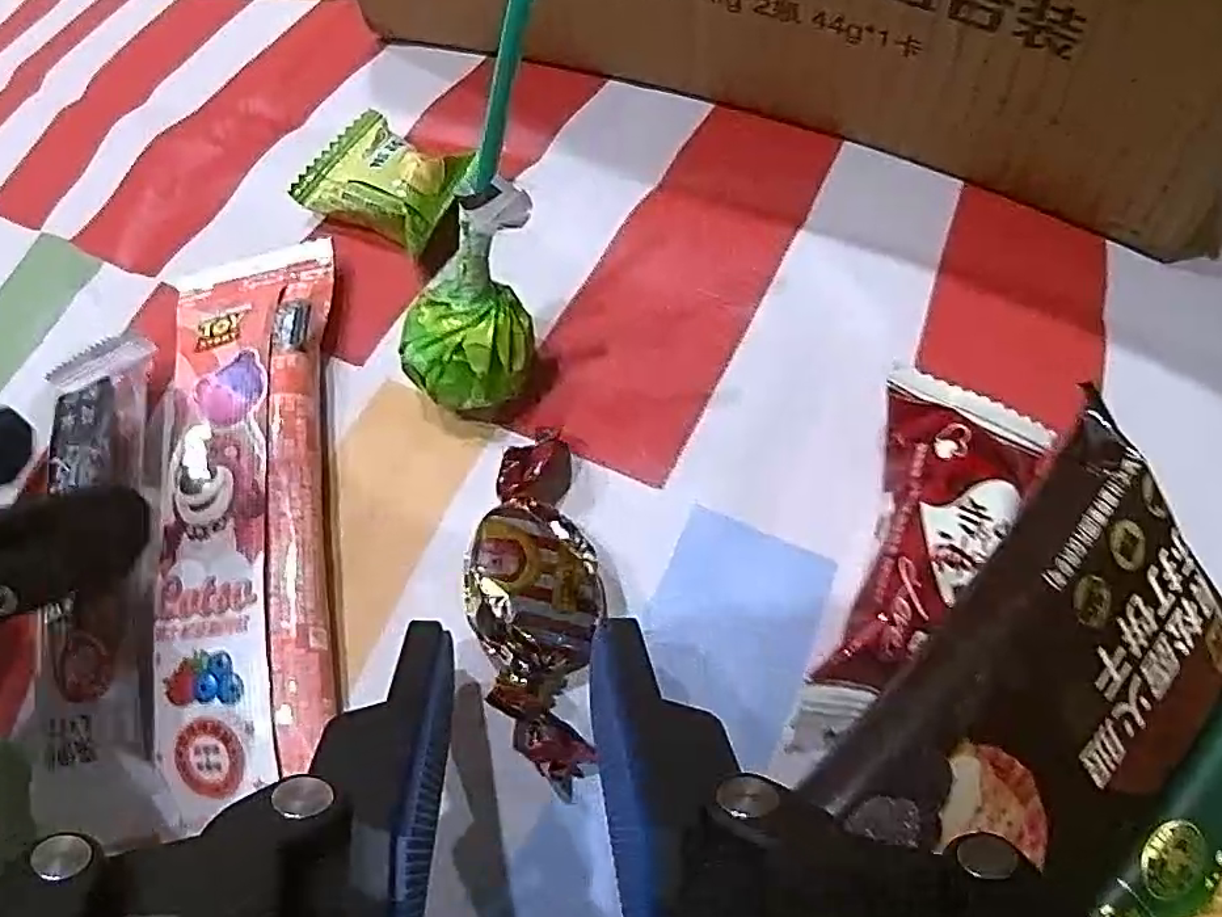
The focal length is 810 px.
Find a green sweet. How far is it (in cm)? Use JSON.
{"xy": [384, 179], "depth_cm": 17.1}
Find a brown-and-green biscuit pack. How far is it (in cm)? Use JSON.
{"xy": [1140, 705], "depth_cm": 9.2}
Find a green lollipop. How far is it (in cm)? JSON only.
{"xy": [467, 344], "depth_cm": 14.1}
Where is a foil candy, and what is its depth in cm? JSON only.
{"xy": [535, 590], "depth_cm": 12.3}
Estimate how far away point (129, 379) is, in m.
0.158
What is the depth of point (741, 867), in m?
0.070
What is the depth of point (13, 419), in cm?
15.5
